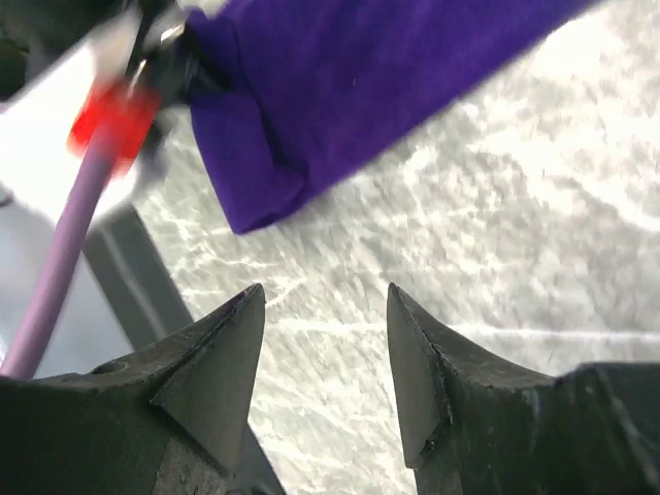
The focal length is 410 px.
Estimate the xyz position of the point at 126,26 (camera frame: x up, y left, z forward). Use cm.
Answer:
(8.9, 8.7, 16.3)

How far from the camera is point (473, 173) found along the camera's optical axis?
0.23 meters

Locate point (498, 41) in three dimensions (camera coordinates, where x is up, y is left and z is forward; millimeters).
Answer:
(106, -84, 210)

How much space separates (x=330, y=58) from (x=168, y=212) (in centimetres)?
21.5

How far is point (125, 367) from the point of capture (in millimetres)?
75

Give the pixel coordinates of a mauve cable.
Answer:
(54, 278)

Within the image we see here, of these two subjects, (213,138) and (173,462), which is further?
(213,138)

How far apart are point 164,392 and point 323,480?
13.49 inches

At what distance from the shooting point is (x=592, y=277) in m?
0.21

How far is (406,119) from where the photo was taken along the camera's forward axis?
0.799 ft

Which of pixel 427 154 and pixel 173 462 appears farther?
pixel 427 154

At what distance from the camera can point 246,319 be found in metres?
0.12

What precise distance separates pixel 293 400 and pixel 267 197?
0.18 metres

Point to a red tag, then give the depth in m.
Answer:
[108, 117], 0.136 m

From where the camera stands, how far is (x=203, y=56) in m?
0.27

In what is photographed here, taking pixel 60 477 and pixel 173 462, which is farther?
pixel 173 462

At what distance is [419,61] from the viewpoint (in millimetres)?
231

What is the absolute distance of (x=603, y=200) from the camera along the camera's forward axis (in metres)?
0.20

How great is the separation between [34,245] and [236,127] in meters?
0.42
